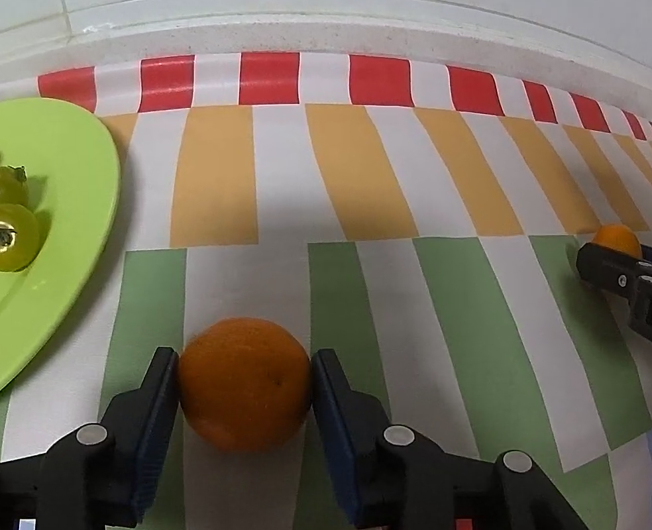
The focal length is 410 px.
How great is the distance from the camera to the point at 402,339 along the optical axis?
0.152m

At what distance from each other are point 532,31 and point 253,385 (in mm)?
331

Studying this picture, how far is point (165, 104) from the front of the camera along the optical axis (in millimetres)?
222

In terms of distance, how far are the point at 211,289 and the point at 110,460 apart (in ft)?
0.301

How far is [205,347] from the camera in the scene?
0.334 feet

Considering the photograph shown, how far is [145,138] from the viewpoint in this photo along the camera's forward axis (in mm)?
202

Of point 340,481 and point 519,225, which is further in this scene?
point 519,225

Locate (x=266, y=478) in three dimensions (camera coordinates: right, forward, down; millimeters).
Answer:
(-16, 115, 67)

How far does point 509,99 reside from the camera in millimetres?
270

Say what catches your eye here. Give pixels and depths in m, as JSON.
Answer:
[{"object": "striped cloth", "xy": [382, 177], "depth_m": 0.203}, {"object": "green plate", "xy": [64, 204], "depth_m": 0.153}, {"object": "orange", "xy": [244, 381], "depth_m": 0.098}]

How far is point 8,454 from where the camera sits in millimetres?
99

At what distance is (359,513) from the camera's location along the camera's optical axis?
0.221 ft

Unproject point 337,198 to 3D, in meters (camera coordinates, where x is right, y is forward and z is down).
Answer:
(0.006, 0.191, -0.031)

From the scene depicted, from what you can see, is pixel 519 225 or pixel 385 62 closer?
pixel 519 225

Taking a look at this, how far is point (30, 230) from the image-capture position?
5.16 inches

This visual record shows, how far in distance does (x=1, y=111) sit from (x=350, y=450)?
267 millimetres

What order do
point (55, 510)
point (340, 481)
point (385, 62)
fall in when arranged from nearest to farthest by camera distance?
point (55, 510), point (340, 481), point (385, 62)

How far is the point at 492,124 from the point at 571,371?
0.173m
